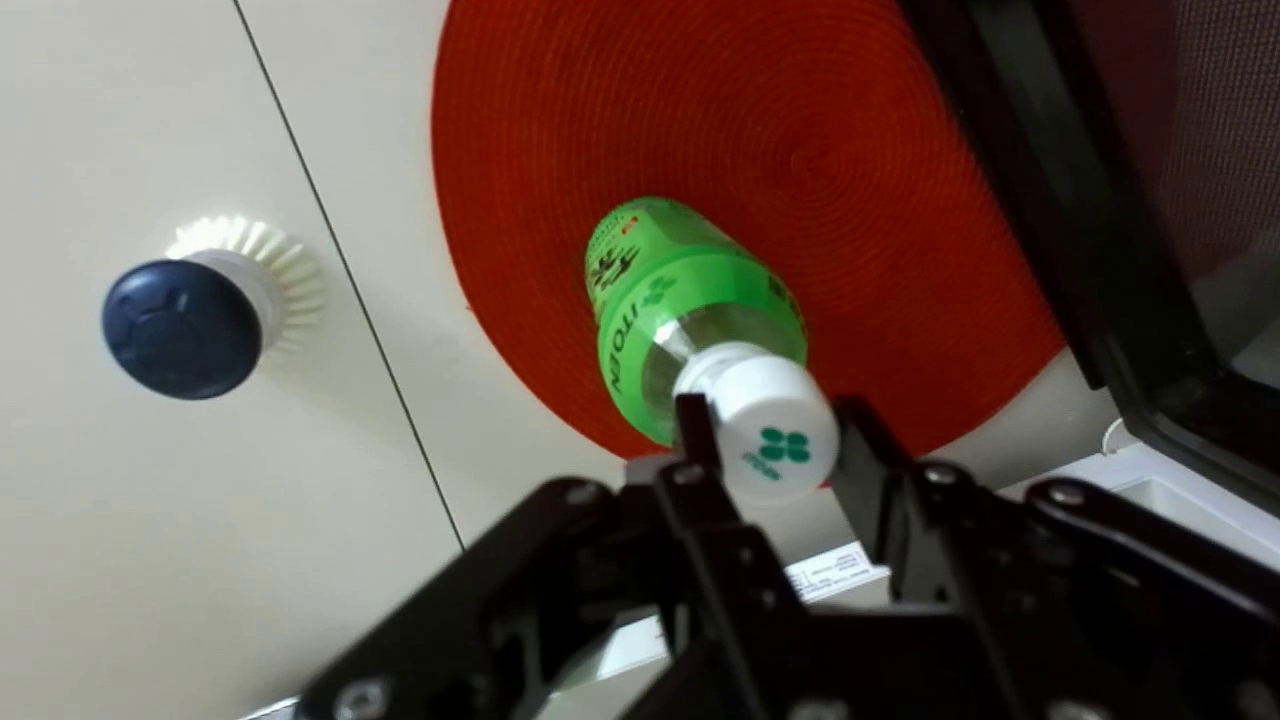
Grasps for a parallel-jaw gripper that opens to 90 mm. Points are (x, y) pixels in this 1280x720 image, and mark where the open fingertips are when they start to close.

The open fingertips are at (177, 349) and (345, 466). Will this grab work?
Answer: No

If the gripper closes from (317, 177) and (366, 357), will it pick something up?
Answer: No

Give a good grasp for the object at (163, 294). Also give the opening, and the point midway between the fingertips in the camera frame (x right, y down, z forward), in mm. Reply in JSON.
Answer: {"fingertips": [[142, 232], [272, 390]], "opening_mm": 81, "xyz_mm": [-184, -20, 312]}

